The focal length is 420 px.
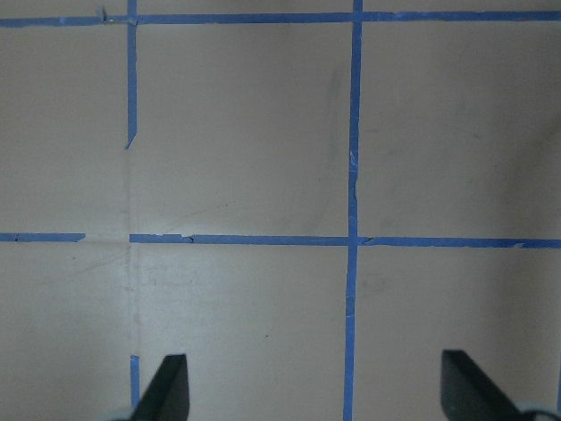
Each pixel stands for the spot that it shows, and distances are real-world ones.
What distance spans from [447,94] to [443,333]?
26.1 cm

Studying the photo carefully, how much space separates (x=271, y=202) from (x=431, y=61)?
227 mm

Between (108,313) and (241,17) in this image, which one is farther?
(108,313)

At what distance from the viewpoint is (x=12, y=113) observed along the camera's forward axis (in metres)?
0.464

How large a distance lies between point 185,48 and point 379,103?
8.54 inches

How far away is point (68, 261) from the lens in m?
0.476

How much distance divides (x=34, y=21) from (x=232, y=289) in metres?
0.368

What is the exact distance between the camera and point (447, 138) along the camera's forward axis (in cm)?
44.4

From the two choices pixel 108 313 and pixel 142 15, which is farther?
pixel 108 313

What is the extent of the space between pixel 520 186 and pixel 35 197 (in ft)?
1.760

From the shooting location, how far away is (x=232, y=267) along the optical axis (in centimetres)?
46.7

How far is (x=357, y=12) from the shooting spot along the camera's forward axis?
0.438 metres

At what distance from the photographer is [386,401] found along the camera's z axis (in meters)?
0.472

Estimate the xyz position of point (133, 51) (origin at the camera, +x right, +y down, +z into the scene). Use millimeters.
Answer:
(-160, -173, 453)

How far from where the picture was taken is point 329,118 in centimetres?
44.8

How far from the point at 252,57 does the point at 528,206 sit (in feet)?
1.107

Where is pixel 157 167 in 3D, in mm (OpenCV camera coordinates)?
(-136, -48, 462)

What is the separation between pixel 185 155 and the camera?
1.506 feet

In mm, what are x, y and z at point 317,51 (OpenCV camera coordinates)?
(39, -169, 443)

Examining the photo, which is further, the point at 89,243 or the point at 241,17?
the point at 89,243

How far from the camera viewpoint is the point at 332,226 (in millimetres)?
458
